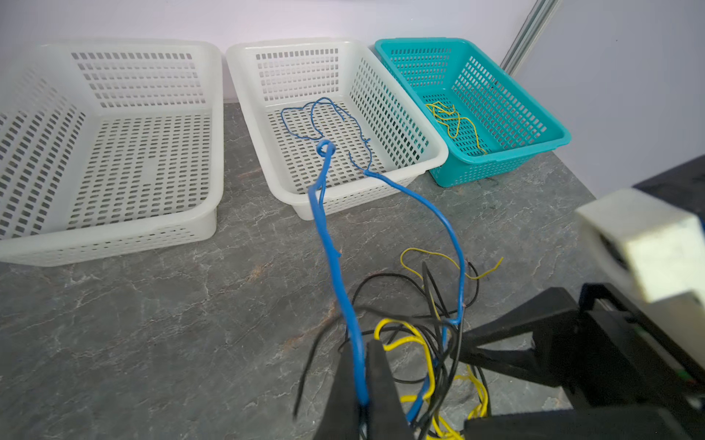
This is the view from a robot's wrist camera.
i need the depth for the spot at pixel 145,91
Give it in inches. 17.2 in
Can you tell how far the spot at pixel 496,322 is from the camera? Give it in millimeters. 156 mm
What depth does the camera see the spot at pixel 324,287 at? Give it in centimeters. 34.3 cm
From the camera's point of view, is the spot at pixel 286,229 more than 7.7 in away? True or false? True
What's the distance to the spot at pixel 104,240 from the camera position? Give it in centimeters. 23.1 cm
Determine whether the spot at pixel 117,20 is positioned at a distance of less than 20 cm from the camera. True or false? False
